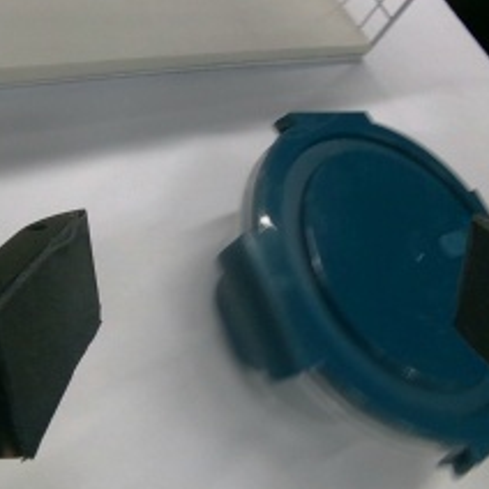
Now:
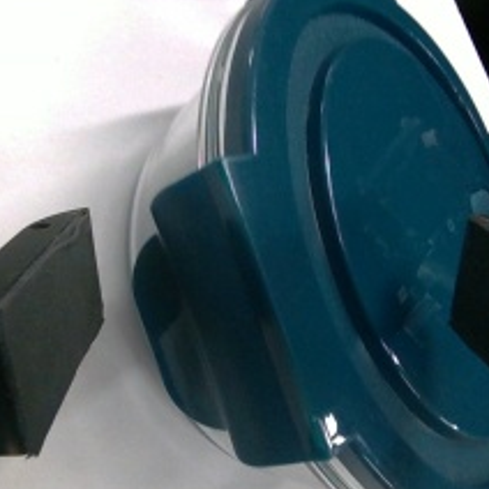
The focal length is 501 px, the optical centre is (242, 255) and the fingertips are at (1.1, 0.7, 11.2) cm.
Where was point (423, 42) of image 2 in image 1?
[398, 140]
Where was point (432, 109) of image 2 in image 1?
[409, 184]
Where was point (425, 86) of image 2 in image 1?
[404, 170]
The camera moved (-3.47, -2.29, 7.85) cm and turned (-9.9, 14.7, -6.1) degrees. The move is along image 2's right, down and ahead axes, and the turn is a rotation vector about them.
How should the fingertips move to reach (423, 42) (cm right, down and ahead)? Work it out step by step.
Same point in image 1: (398, 140)
Lens distortion: small
With the camera's turn undone = (398, 140) rotated by (9.9, -14.7, 6.1) degrees = (285, 63)
Shift in x = 285 - 423 = -138 px
Pixels from centre = 285 - 242 = 43 px
Depth = (focal length * move right - pixels from centre * move ahead) / shift = (501 * (-3.47) - 43 * 7.85) / (-138) = (-1738.47 - 337.55) / (-138) = -2076.02 / (-138) = 15.0 cm
Right of the camera = (x - centre x) * depth / focal length = (423 - 242) * 15.0 / 501 = 5.4 cm
Down from the camera = (y - centre y) * depth / focal length = (42 - 255) * 15.0 / 501 = -6.4 cm
From the fingertips = (right, down, depth) - fingertips = (5.4, -6.4, 15.0) - (1.1, 0.7, 11.2) = (4.3, -7.1, 3.8) cm
Between the fingers? no
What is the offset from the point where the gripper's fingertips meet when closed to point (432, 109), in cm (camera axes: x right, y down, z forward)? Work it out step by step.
Same point in image 1: (409, 184)
Lens distortion: small
With the camera's turn undone = (409, 184) rotated by (9.9, -14.7, 6.1) degrees = (289, 110)
Shift in x = 289 - 432 = -143 px
Pixels from centre = 289 - 242 = 47 px
Depth = (focal length * move right - pixels from centre * move ahead) / shift = (501 * (-3.47) - 47 * 7.85) / (-143) = (-1738.47 - 368.95) / (-143) = -2107.42 / (-143) = 14.7 cm
Right of the camera = (x - centre x) * depth / focal length = (432 - 242) * 14.7 / 501 = 5.6 cm
Down from the camera = (y - centre y) * depth / focal length = (109 - 255) * 14.7 / 501 = -4.3 cm
From the fingertips = (right, down, depth) - fingertips = (5.6, -4.3, 14.7) - (1.1, 0.7, 11.2) = (4.5, -5.0, 3.5) cm
Between the fingers? no
